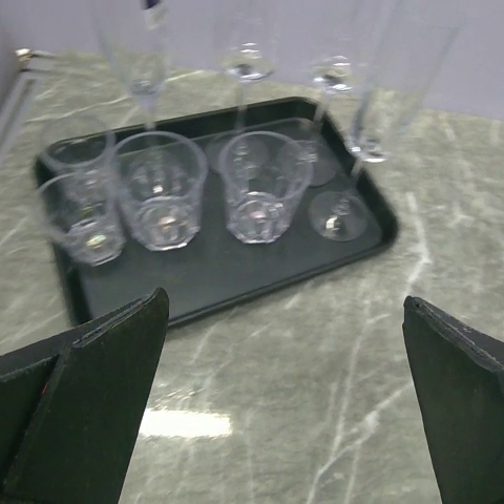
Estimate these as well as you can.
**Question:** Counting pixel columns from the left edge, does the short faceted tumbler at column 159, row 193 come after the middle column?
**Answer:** no

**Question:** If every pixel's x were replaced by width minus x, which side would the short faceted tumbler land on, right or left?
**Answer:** right

